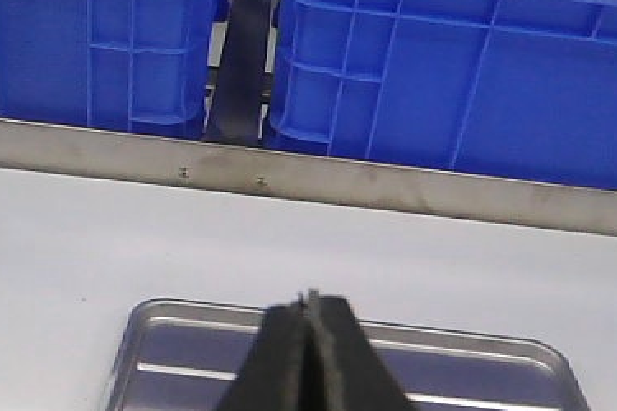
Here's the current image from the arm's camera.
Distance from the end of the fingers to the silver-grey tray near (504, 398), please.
It measures 33.9 cm.
